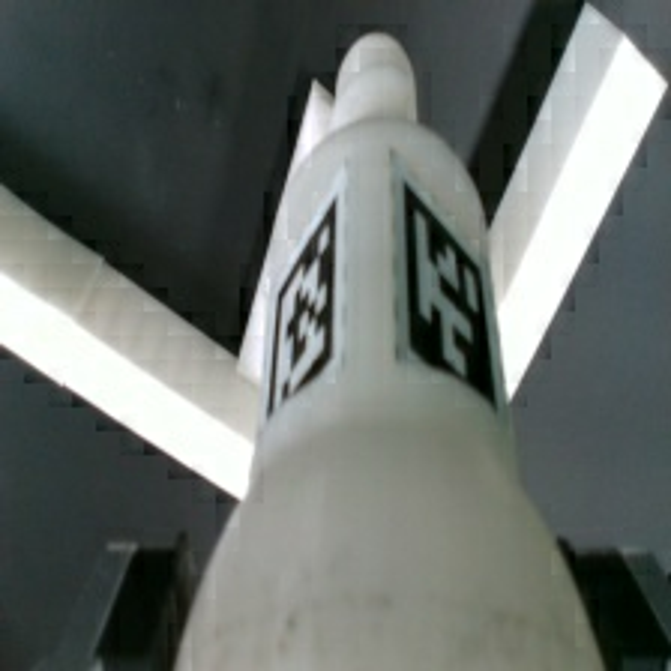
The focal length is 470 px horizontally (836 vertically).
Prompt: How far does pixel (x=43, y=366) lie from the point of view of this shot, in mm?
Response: 197

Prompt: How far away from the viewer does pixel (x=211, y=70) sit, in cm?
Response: 19

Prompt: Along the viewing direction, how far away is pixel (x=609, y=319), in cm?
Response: 23

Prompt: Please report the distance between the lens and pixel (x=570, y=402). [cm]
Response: 24

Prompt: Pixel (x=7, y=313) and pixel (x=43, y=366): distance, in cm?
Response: 2

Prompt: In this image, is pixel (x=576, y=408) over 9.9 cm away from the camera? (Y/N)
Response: Y

